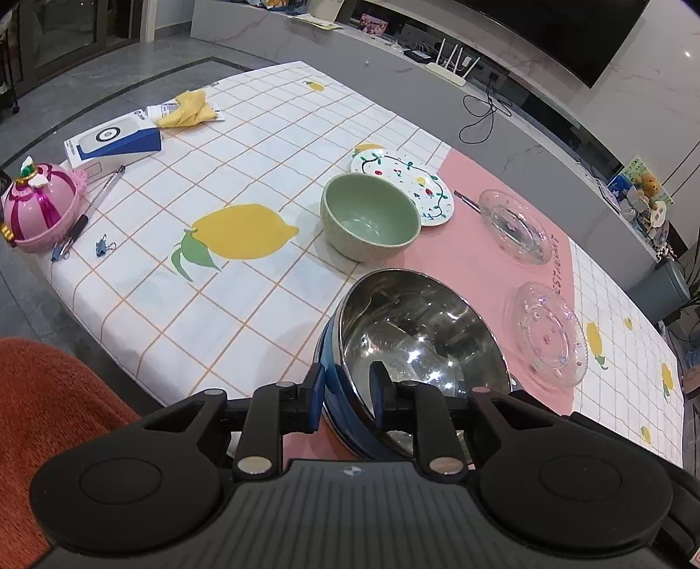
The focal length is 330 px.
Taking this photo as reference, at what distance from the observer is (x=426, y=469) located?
58 mm

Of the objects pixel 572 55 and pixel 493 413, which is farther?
pixel 572 55

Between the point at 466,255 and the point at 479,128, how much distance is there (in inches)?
47.18

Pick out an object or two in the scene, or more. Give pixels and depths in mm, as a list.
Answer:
- table [245, 174]: 337 mm
- green bowl [370, 215]: 335 mm
- pink runner [463, 262]: 375 mm
- steel bowl [420, 341]: 218 mm
- painted plate [411, 184]: 418 mm

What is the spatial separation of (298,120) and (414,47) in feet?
4.472

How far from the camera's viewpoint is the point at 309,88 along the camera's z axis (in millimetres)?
508

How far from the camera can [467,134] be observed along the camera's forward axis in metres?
1.308

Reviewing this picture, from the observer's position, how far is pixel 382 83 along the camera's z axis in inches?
51.76

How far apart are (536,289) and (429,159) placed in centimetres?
26.2

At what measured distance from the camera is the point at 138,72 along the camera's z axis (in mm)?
1111

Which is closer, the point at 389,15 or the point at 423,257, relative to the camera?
the point at 423,257

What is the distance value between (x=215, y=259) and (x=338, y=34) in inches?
60.00

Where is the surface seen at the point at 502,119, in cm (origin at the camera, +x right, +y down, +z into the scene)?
(66.9, -76.4, 118.5)

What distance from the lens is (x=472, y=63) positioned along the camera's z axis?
1217 millimetres

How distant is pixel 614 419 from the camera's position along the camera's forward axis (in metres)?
0.329

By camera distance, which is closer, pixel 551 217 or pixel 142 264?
pixel 142 264

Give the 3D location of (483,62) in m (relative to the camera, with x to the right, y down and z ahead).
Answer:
(0.646, -1.118, 1.203)

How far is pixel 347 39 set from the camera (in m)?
1.209
